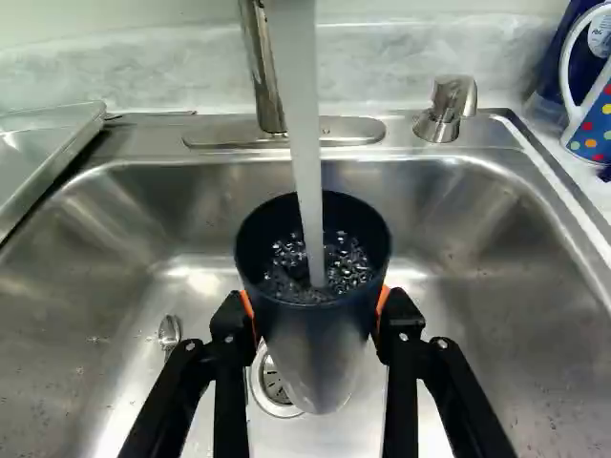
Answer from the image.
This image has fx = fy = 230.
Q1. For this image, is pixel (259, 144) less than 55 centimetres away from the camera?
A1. Yes

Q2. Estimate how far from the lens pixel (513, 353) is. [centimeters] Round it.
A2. 25 centimetres

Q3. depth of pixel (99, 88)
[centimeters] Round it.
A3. 33 centimetres

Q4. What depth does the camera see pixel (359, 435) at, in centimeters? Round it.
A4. 29 centimetres

